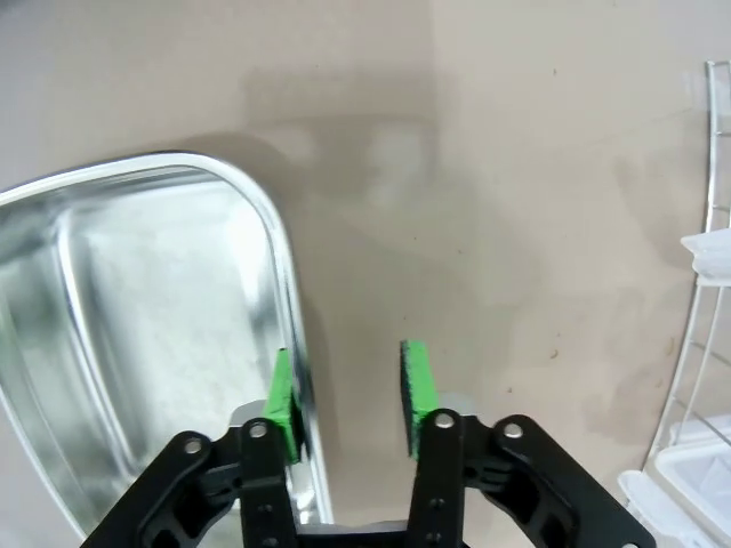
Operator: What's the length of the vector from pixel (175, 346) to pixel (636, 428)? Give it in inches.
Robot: around 9.4 inches
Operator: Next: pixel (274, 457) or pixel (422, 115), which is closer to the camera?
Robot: pixel (274, 457)
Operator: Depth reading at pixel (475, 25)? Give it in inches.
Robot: around 5.2 inches
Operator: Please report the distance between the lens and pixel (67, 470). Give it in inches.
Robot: around 6.3 inches
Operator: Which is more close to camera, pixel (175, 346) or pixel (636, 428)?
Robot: pixel (175, 346)
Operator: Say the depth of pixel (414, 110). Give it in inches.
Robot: around 5.5 inches
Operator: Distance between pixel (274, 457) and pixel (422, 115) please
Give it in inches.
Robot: around 4.7 inches
